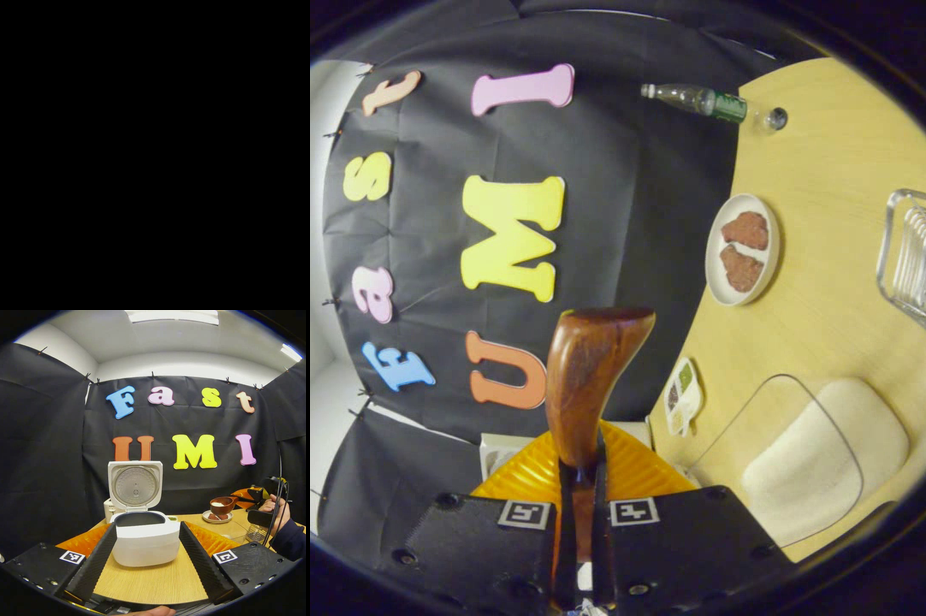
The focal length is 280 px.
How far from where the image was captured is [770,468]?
0.267m

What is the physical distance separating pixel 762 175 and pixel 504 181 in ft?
1.933

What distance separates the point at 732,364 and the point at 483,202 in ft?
2.380

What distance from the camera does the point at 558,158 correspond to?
54.6 cm

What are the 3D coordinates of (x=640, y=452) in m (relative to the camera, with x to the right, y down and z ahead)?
(0.012, 0.070, 0.104)

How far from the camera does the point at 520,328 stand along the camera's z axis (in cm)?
75.7

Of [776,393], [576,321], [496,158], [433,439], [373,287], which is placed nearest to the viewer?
[576,321]

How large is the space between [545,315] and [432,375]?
557 mm

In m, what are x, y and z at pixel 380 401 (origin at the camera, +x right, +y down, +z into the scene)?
(-1.092, 0.500, 0.846)

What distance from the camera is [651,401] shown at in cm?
82.1

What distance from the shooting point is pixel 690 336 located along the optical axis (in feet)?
2.307

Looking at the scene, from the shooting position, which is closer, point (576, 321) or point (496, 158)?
point (576, 321)

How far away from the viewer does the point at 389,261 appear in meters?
0.661

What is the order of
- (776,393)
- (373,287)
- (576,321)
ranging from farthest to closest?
(373,287)
(776,393)
(576,321)

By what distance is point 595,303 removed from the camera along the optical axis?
71.4 centimetres

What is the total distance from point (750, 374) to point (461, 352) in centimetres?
83.2

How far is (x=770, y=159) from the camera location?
0.362m

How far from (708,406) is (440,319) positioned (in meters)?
0.811

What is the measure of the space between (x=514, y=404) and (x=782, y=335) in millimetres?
860

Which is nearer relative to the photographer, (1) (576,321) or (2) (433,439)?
(1) (576,321)

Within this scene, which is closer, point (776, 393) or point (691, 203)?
point (776, 393)

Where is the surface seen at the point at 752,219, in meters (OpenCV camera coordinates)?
(0.243, -0.175, 0.419)

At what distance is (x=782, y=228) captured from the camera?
359 millimetres
